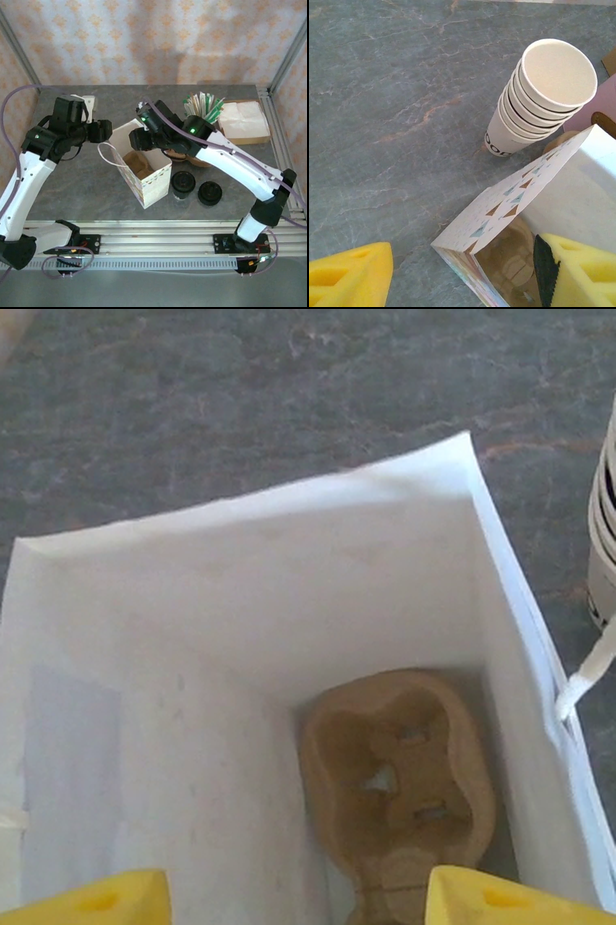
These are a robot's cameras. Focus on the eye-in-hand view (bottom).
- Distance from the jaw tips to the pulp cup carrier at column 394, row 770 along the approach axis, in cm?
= 23.1
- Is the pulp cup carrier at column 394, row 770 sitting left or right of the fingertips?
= right
